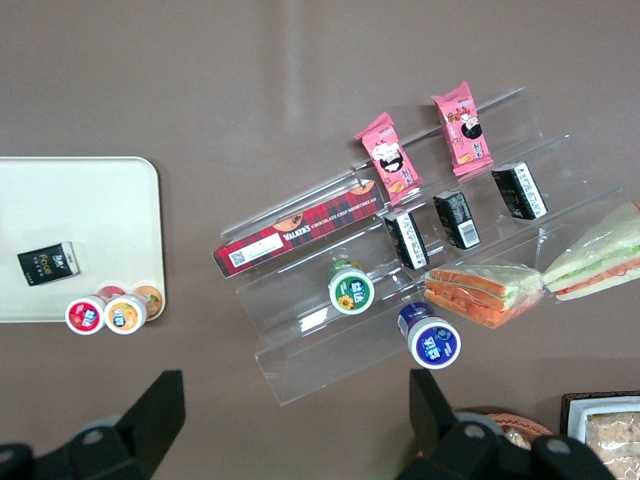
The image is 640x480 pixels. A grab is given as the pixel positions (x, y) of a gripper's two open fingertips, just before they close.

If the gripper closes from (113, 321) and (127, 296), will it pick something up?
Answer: No

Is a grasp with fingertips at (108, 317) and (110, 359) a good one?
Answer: No

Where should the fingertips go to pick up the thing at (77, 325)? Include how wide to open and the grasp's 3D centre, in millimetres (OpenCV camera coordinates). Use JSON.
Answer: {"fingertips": [[112, 283], [117, 335]], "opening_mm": 81, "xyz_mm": [-317, 105, 578]}

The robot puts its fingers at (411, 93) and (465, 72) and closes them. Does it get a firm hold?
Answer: No

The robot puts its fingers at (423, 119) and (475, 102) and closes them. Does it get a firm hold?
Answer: Yes

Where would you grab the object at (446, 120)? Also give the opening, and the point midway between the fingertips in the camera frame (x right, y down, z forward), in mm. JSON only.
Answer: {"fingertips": [[429, 134], [485, 132]], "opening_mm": 86, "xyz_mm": [200, -161, 578]}

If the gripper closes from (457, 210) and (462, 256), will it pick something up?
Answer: No

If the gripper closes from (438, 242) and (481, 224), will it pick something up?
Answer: Yes

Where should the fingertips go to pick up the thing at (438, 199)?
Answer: [[434, 229], [474, 209]]

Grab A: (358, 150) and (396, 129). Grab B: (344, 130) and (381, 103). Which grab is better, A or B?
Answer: A

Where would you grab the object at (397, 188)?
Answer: [[354, 151], [412, 162]]

